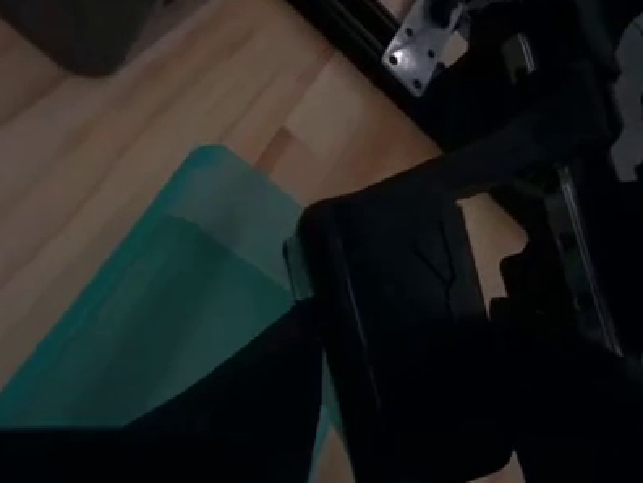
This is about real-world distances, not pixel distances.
pixel x=57, y=203 distance from pixel x=551, y=211	9.8 inches.
3D dist pixel x=430, y=256 to pixel x=36, y=78	11.6 inches.
depth to pixel x=253, y=350	3.2 inches.
distance from pixel x=329, y=130 to pixel x=4, y=323	10.3 inches.
depth at pixel x=430, y=256	3.9 inches.
viewer distance to pixel x=57, y=203	11.5 inches.
